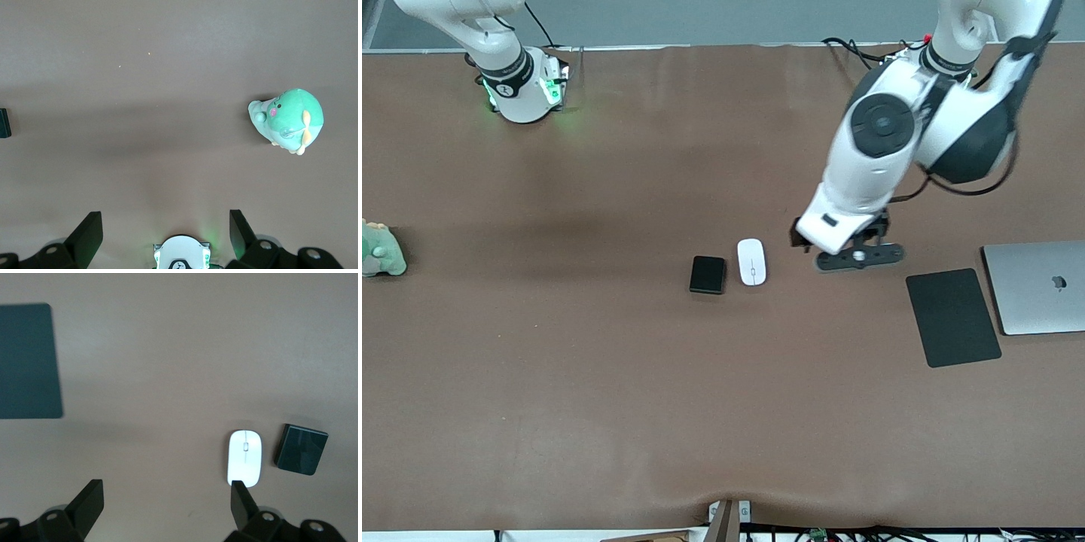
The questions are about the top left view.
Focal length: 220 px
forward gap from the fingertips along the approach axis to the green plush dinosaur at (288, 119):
9.9 inches
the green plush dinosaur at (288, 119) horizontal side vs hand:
right
